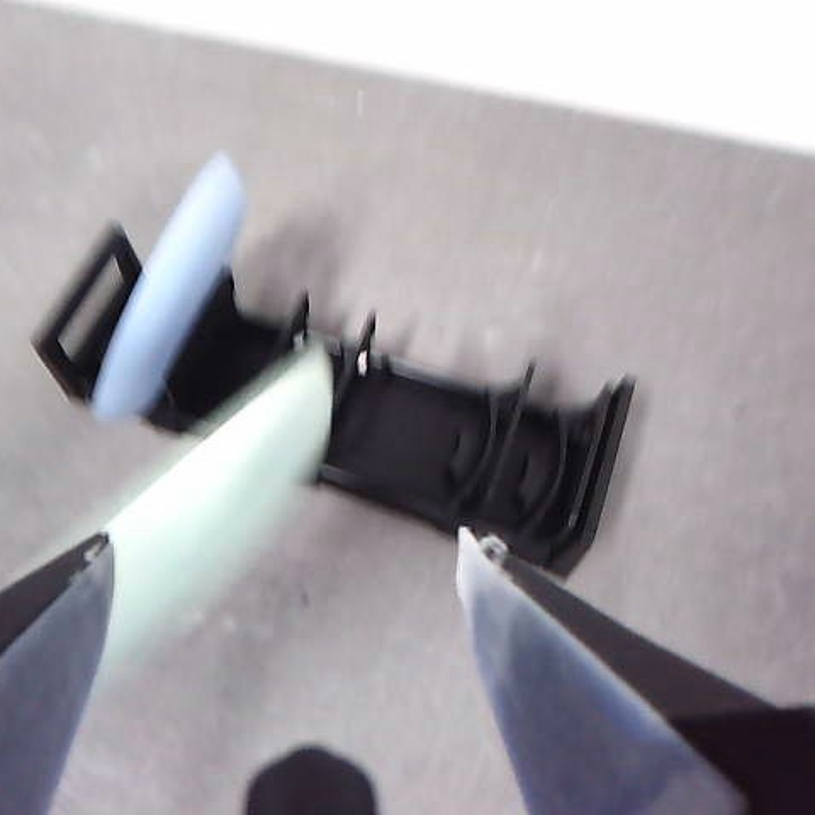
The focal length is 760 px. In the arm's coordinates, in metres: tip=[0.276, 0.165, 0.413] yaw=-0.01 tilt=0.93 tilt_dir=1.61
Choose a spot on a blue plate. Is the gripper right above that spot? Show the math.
Blue plate: pixel (170, 289)
Going straight down, the gripper lands at: (334, 789)
Error right in the image ≈ -0.089 m
Error up in the image ≈ 0.247 m
Image right, in the arm's axes = (cos(yaw), sin(yaw)) = (cos(-0.01), sin(-0.01)) = (1.000, -0.010)
Image up, in the arm's axes = (-sin(yaw), cos(yaw)) = (0.010, 1.000)
Move = error right * image right + error up * image up = -0.089 * (1.000, -0.010) + 0.247 * (0.010, 1.000) = (-0.087, 0.248) m
Target = tip + move = (0.276, 0.165) + (-0.087, 0.248) = (0.189, 0.413) m
Distance to move = sqrt((-0.087)^2 + 0.248^2) = 0.263 m
Lined up (within 0.02 m)? 0.263 >= 0.02, so no
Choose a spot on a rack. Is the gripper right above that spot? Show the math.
Rack: pixel (474, 449)
Going straight down, the gripper lands at: (334, 789)
Error right in the image ≈ 0.106 m
Error up in the image ≈ 0.217 m
Image right, in the arm's axes = (cos(yaw), sin(yaw)) = (cos(-0.01), sin(-0.01)) = (1.000, -0.010)
Image up, in the arm's axes = (-sin(yaw), cos(yaw)) = (0.010, 1.000)
Move = error right * image right + error up * image up = 0.106 * (1.000, -0.010) + 0.217 * (0.010, 1.000) = (0.108, 0.216) m
Target = tip + move = (0.276, 0.165) + (0.108, 0.216) = (0.384, 0.381) m
Distance to move = sqrt(0.108^2 + 0.216^2) = 0.241 m
Lined up (within 0.02 m)? 0.241 >= 0.02, so no
